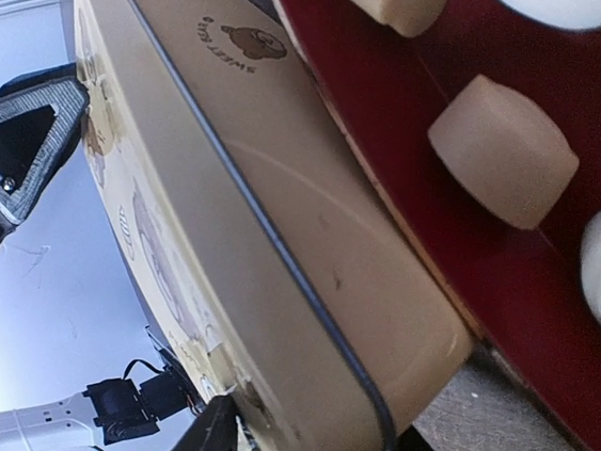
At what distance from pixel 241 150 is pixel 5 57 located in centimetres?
78.8

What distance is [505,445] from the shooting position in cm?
8.8

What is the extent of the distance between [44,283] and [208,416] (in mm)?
648

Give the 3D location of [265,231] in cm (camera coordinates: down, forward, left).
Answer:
(0.1, 6.1, 0.6)

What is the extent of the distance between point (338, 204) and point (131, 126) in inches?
1.74

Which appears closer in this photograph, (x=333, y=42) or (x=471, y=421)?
(x=333, y=42)

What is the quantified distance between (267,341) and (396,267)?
0.025 m

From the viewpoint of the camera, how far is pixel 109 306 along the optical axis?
61.2 cm

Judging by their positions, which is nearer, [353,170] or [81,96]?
[353,170]

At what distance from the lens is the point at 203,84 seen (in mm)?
72

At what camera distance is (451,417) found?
10.4cm

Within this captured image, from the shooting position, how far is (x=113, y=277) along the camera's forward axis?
24.42 inches

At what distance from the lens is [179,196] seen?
2.38 inches

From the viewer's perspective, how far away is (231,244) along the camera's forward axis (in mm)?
59

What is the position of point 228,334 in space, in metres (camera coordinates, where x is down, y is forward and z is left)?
(0.017, 0.055, 0.011)

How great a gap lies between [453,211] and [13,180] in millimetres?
190

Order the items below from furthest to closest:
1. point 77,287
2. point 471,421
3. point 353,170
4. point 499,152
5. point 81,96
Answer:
point 77,287 → point 81,96 → point 471,421 → point 353,170 → point 499,152

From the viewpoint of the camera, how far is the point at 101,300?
605mm

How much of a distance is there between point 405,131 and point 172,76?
50mm

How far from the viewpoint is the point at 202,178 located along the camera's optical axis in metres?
0.062

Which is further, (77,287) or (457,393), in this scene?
(77,287)

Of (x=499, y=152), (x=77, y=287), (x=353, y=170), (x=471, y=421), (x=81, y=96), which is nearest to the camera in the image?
(x=499, y=152)

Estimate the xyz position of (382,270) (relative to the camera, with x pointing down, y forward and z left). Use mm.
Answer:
(8, 61, -14)
